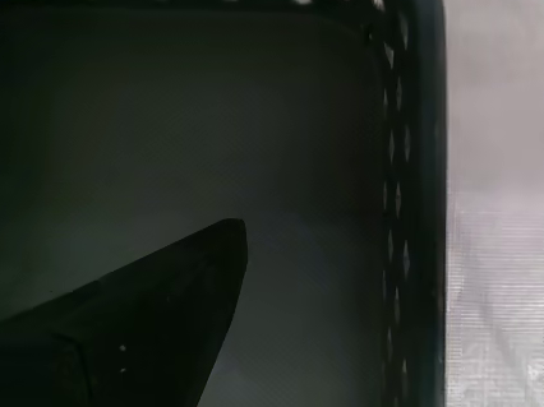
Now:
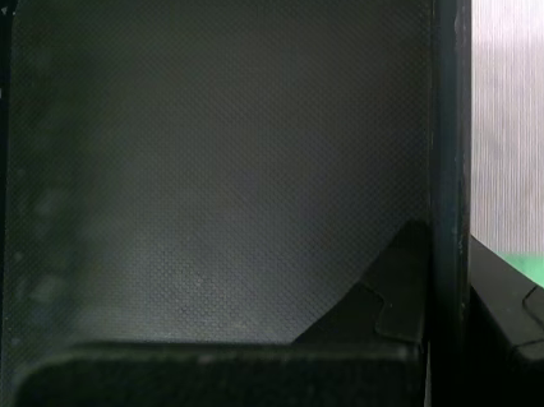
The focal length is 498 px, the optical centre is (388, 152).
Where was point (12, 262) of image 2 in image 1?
out of view
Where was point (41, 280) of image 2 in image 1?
out of view
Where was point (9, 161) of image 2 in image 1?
out of view
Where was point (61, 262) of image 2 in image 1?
out of view
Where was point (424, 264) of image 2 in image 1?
on the gripper
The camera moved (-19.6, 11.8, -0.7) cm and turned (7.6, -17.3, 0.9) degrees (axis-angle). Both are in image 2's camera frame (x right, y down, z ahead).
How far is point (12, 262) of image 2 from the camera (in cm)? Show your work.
Same point in image 1: out of view, so can't triangulate
Estimated depth ≈ 17.7 cm
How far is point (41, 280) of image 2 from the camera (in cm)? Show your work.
Same point in image 1: out of view, so can't triangulate
Estimated depth ≈ 17.5 cm
